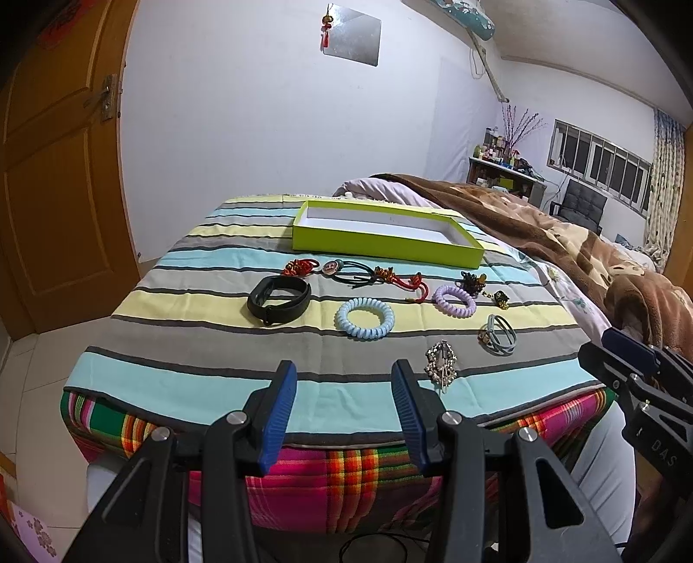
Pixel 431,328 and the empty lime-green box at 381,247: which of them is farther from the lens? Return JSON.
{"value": "empty lime-green box at 381,247"}
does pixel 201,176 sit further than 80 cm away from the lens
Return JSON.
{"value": true}
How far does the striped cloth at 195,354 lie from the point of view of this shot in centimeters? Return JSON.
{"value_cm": 18.5}
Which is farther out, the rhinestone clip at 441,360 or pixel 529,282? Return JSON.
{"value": "pixel 529,282"}
